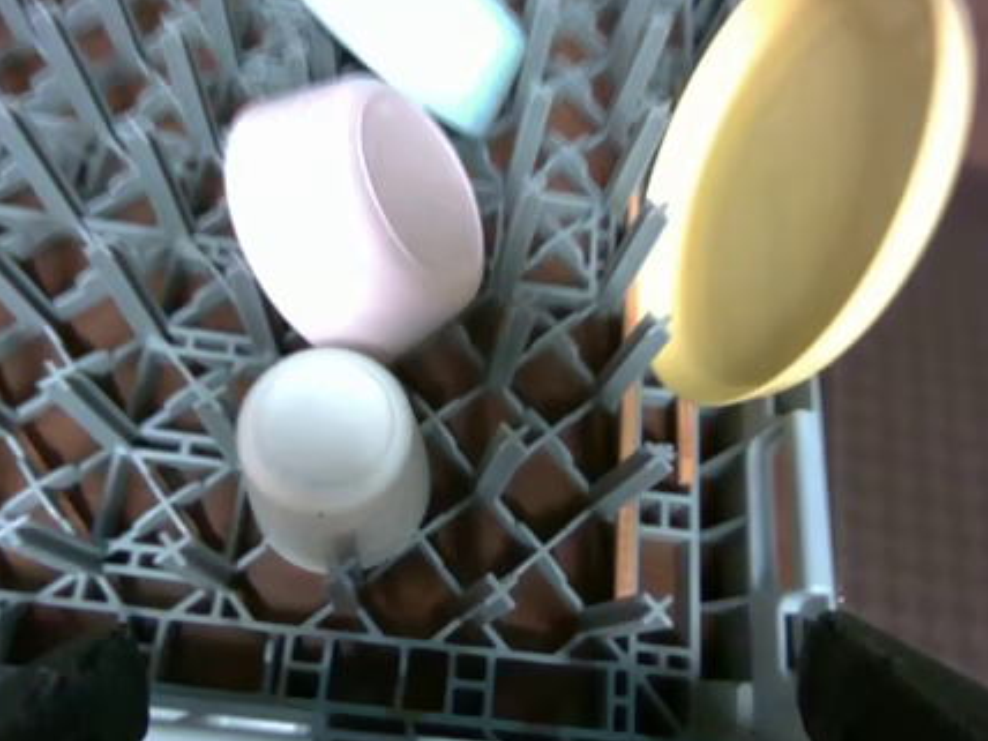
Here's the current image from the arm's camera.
Is the small white cup near (333, 458) less than 0.039 m wide from edge to edge? Format: JSON
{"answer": false}
quick one: does the yellow plate near (816, 137) move right or left to get to the small white cup near (333, 458)? Format: JSON
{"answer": "left"}
Picture-wise, does getting the small white cup near (333, 458) to the yellow plate near (816, 137) require moving it down or up? Format: JSON
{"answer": "up"}
